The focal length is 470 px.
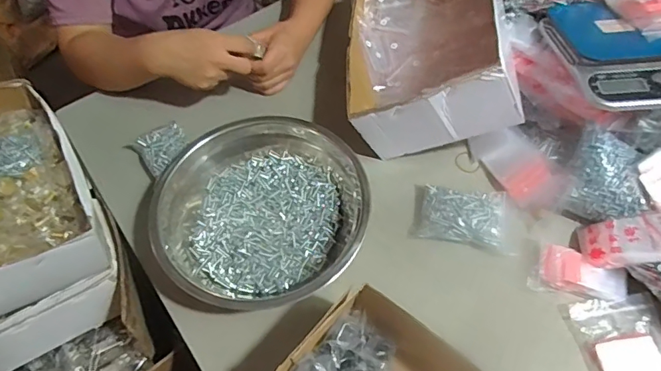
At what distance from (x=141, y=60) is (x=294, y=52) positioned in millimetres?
216

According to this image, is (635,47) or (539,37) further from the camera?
(539,37)

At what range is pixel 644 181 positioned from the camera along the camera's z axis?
535 millimetres

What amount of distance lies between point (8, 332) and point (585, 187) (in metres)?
0.693

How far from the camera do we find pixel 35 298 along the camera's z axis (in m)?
0.551

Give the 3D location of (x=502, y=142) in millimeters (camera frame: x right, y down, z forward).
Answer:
(228, -57, 623)

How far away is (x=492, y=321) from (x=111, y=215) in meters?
0.502

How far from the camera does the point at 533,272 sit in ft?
1.773

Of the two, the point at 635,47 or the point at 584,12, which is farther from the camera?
the point at 584,12

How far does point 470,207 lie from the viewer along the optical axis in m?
0.572

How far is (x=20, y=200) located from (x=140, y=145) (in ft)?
0.550

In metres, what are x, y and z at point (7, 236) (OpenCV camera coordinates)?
(-0.416, 0.066, 0.607)

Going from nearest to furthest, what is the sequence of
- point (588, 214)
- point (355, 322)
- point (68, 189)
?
point (355, 322), point (588, 214), point (68, 189)

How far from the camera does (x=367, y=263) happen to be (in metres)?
0.580

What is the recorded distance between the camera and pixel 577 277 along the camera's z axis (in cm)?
54.3

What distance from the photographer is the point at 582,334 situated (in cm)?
51.1

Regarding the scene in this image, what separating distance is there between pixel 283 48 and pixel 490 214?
14.37 inches

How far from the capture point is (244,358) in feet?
1.705

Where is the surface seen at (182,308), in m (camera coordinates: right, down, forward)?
(-0.174, 0.144, 0.552)

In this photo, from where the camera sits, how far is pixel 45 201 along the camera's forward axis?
0.626 m

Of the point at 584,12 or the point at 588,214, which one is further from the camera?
the point at 584,12

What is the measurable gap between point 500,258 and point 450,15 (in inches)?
14.37

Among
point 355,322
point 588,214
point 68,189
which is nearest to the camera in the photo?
point 355,322
